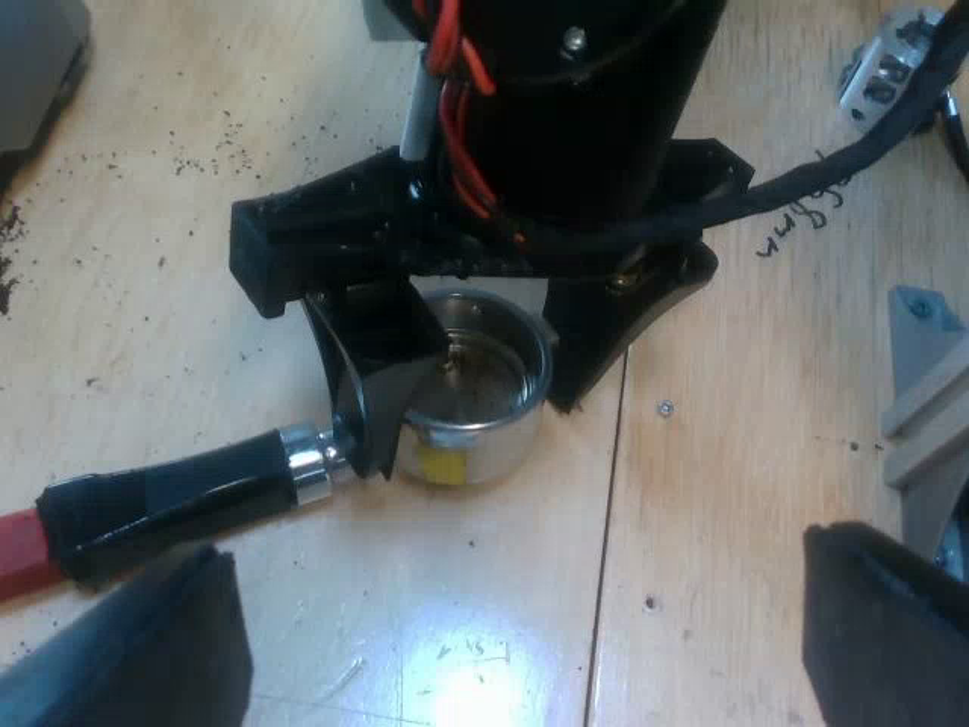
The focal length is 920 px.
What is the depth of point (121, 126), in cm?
36.9
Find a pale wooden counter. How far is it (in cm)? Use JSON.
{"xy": [729, 455], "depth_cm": 32.5}
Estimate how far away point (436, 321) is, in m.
0.238
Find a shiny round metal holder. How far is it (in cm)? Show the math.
Position in the image: (507, 432)
Endpoints: (461, 485), (495, 295)
Size in pixels = sqrt((495 - 461)^2 + (485 - 295)^2) = 193 px
Actual size ≈ 6.3 cm
Depth = focal length * actual size / size in pixels = 920 * 6.3 / 193 = 30.0 cm
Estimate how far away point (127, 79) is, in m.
0.379
